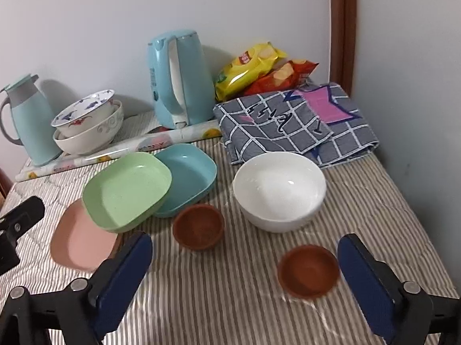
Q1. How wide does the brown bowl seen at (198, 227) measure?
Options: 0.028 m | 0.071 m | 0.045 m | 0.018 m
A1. 0.071 m

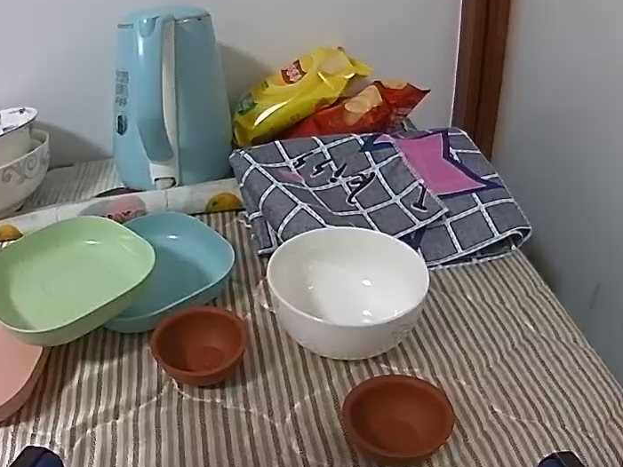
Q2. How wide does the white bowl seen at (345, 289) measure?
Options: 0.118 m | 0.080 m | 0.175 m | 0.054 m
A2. 0.118 m

